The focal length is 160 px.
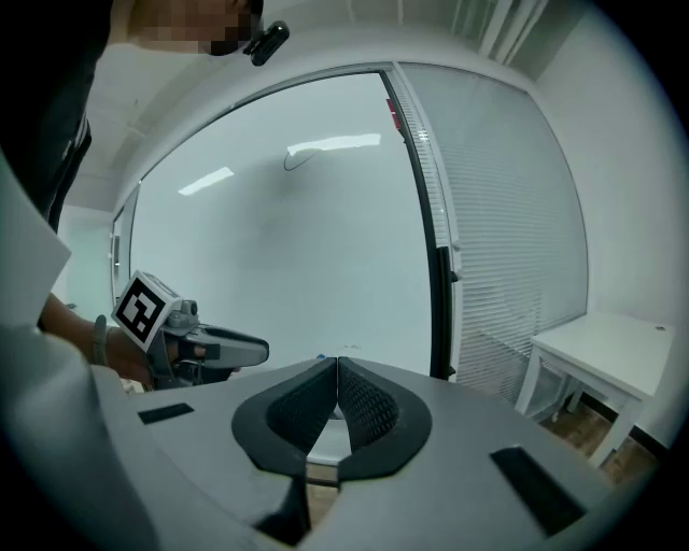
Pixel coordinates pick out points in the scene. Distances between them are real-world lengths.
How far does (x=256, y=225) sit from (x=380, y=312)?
0.32 m

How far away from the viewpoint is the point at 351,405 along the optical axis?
8.1 cm

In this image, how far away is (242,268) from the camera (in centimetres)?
33.0

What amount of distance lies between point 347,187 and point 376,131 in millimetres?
162

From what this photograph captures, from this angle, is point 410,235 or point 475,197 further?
point 475,197

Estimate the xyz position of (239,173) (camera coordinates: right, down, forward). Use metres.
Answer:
(-0.261, -0.257, 0.330)

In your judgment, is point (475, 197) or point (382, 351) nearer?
point (382, 351)

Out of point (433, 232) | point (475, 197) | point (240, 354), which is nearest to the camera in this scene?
point (240, 354)

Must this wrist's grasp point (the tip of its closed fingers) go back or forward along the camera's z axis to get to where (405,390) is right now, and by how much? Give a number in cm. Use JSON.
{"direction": "back", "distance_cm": 4.4}

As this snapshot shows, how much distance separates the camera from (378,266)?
0.30m

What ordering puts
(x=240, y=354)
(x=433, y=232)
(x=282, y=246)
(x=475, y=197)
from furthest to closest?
(x=475, y=197) > (x=282, y=246) > (x=433, y=232) > (x=240, y=354)

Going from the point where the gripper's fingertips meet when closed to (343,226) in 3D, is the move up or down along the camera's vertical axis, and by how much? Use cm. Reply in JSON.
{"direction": "up", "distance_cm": 14.7}

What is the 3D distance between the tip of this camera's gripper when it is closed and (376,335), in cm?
21.5

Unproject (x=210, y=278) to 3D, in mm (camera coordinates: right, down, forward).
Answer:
(-334, 6, 343)

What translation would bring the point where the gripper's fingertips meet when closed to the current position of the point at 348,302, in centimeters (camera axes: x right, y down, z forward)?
(1.7, -0.1, 19.8)

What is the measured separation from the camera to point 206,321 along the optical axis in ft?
1.15

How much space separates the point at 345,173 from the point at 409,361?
402mm

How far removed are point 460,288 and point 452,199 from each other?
0.34m

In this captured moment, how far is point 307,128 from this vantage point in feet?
1.01

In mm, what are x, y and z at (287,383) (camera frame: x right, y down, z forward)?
(-26, 52, 68)

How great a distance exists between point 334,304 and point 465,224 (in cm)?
58.4

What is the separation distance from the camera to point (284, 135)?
1.031 feet

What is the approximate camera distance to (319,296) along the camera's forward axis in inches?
12.23

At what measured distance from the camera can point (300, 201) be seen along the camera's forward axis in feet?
1.02

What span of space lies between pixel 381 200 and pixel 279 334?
1.126 feet

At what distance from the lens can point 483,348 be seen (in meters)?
0.52

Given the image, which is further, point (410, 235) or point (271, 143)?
point (271, 143)
